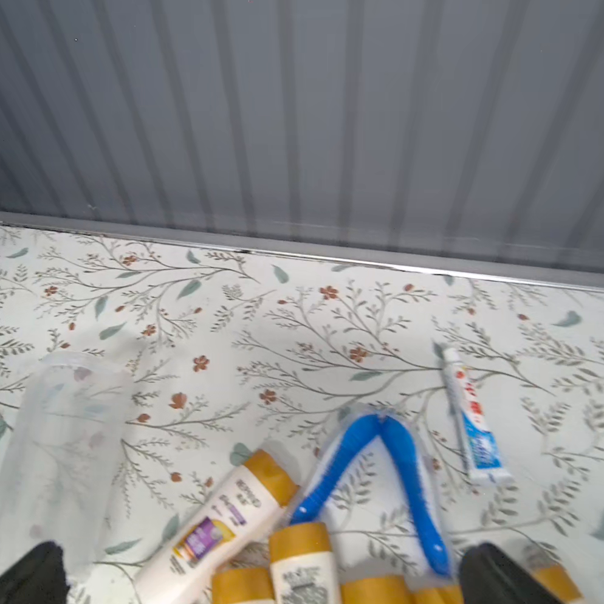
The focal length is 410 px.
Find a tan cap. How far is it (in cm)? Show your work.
Location: (382, 593)
Edge pixels: (343, 600), (409, 591)
Span in the image = sqrt((409 - 343)^2 + (600 - 591)^2) = 67 px
Real span ≈ 4.1 cm
Distance from the camera = focal length * real span / span in the image = 410 * 4.1 / 67 = 25.1 cm
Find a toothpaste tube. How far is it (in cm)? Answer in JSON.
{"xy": [479, 449], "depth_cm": 31.0}
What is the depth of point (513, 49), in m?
0.303
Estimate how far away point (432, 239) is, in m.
0.440
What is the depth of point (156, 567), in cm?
27.3
